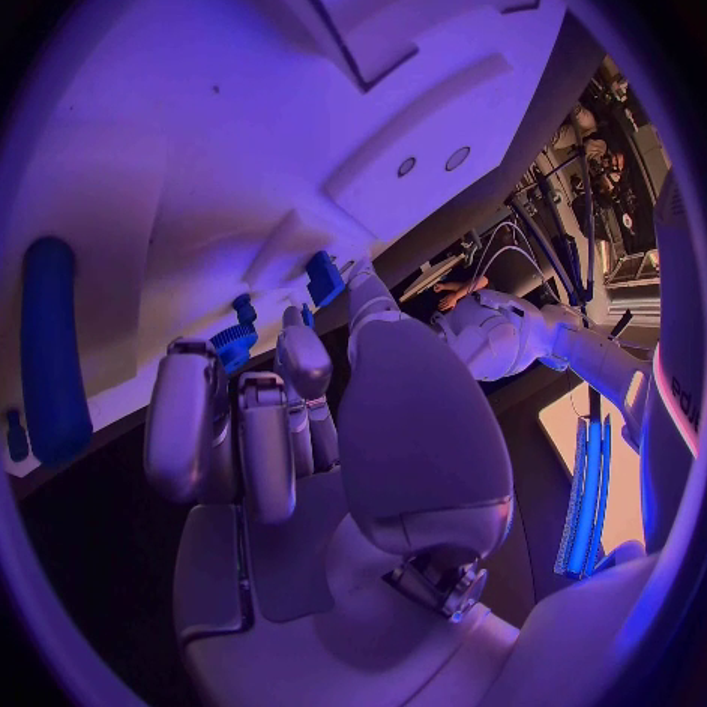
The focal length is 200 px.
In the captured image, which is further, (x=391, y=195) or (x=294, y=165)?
(x=391, y=195)

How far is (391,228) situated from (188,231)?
0.505ft

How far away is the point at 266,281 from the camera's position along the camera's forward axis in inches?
4.68

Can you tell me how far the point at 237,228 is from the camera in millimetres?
77

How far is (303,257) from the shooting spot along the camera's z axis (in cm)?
12.5

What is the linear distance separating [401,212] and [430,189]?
0.028 meters

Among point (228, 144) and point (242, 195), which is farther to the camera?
point (242, 195)

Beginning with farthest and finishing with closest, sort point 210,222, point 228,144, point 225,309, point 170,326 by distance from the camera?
point 225,309 > point 170,326 > point 210,222 > point 228,144

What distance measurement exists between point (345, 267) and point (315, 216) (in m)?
0.084

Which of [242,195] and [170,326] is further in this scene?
[170,326]

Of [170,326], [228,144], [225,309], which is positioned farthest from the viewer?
[225,309]

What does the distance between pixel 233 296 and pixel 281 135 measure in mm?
96

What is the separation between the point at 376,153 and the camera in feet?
0.254

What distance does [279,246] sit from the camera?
10.0 centimetres

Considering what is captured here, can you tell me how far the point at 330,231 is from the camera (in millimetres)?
120

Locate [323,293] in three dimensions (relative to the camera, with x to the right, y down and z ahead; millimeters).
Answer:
(-20, -32, 130)

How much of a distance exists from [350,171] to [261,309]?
0.129 metres

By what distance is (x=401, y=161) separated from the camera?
8.7cm

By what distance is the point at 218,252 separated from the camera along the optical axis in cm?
8.0

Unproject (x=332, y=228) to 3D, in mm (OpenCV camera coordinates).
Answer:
(-13, -64, 120)

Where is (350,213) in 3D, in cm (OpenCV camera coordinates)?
(-0.1, -6.7, 11.0)

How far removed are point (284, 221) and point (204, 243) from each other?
4.1 cm

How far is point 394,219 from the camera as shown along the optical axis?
0.501 ft
